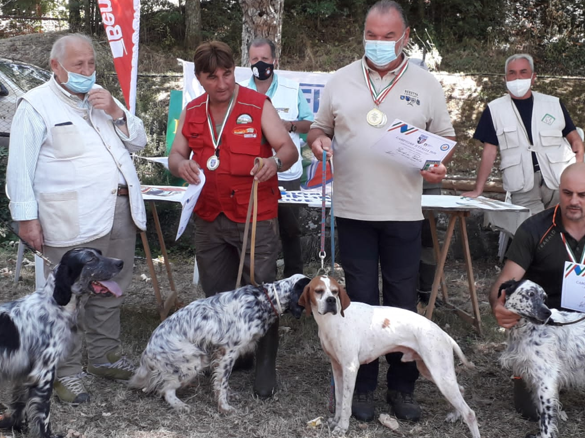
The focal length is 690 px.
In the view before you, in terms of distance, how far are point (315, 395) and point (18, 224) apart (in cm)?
196

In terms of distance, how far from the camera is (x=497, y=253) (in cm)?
758

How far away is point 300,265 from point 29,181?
256cm

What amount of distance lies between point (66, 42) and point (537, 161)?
3.58 meters

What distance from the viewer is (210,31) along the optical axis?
17.9 meters

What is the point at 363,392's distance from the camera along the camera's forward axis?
389 cm

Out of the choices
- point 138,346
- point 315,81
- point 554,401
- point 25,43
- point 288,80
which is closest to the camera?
point 554,401

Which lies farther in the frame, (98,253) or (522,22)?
(522,22)

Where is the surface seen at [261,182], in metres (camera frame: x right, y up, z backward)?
(-0.18, 0.21, -3.99)

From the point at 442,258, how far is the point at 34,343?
290cm

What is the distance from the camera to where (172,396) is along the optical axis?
3.92 meters

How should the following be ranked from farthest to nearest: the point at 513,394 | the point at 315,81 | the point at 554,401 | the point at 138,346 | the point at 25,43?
the point at 25,43 → the point at 315,81 → the point at 138,346 → the point at 513,394 → the point at 554,401

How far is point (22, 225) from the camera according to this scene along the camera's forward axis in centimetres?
375

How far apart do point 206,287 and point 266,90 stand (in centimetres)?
226

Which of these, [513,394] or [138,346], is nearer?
[513,394]

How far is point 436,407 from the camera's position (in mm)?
3934

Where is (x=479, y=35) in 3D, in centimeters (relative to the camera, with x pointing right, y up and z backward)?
(445, 437, -1608)

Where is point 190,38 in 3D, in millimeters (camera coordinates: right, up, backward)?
(-2540, 4499, -17075)

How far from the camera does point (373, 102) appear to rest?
3.57 m

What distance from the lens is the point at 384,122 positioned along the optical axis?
11.6 ft

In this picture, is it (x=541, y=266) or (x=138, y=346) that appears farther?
(x=138, y=346)

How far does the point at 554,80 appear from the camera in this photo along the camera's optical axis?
13338 mm

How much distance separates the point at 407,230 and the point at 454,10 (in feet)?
45.9
